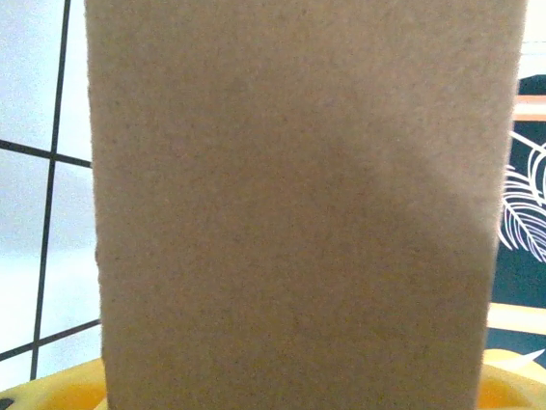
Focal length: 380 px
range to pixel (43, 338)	0.201 metres
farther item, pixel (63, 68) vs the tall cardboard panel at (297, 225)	pixel (63, 68)
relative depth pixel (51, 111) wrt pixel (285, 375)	0.148 metres
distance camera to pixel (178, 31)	0.046 metres
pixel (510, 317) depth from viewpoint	0.614 metres
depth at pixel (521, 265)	0.622 metres
